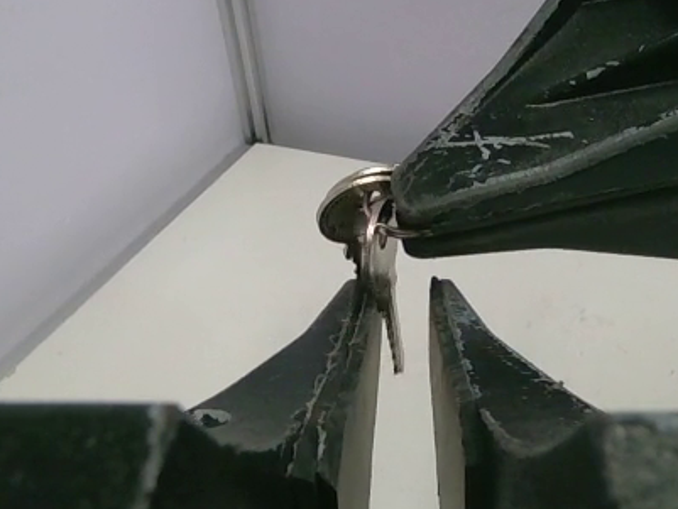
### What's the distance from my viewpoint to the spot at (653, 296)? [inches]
around 22.6 inches

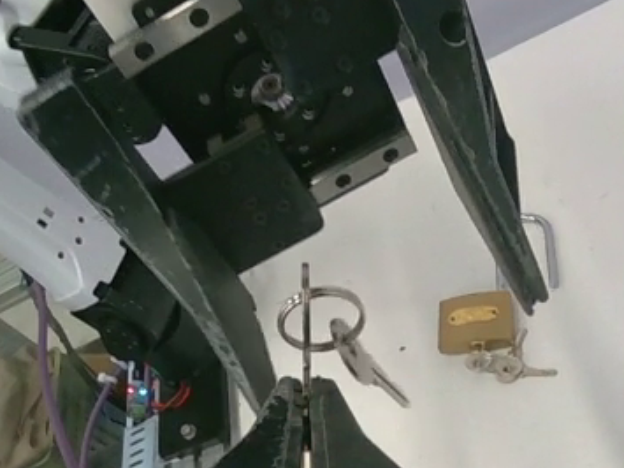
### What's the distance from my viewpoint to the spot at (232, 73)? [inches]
around 8.9 inches

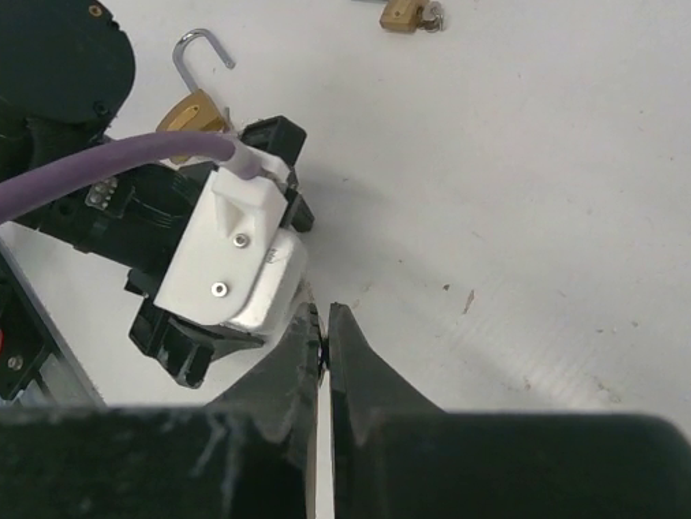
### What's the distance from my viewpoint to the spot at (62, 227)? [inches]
around 9.6 inches

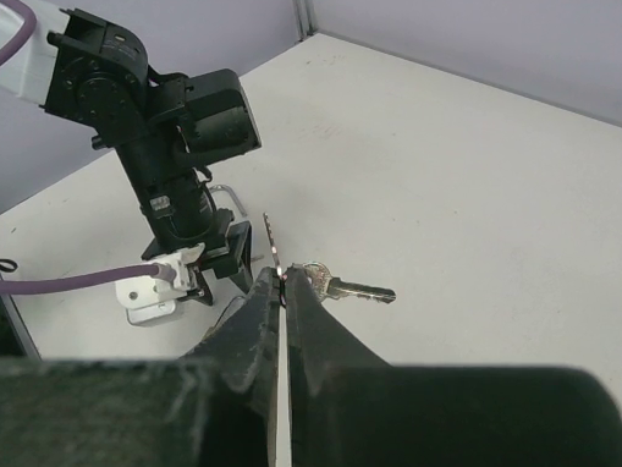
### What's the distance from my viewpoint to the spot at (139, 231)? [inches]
around 24.4 inches

